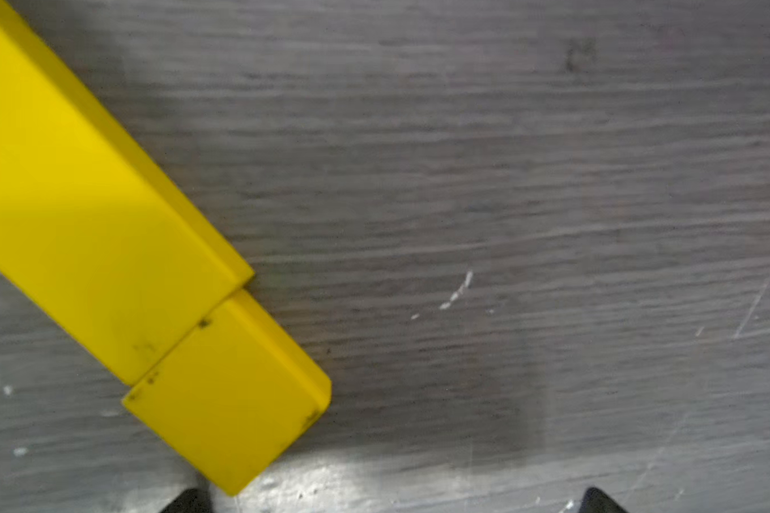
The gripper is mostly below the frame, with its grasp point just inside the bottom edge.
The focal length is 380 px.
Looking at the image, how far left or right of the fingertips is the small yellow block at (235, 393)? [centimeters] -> left: 3.4 cm
